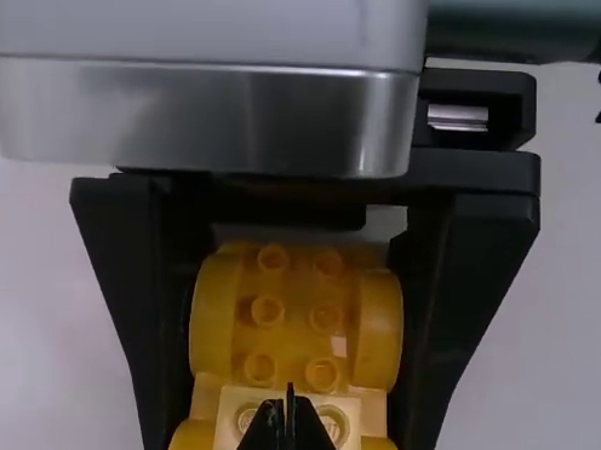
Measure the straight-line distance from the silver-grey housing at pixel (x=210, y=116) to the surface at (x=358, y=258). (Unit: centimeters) 8.7
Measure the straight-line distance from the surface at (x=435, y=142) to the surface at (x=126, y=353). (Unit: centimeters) 8.5
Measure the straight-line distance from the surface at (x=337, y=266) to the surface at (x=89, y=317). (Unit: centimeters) 8.4
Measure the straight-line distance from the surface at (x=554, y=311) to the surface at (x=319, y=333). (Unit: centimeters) 9.0
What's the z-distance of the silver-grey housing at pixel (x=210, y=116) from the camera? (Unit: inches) 2.0
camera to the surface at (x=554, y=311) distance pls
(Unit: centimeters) 16.0
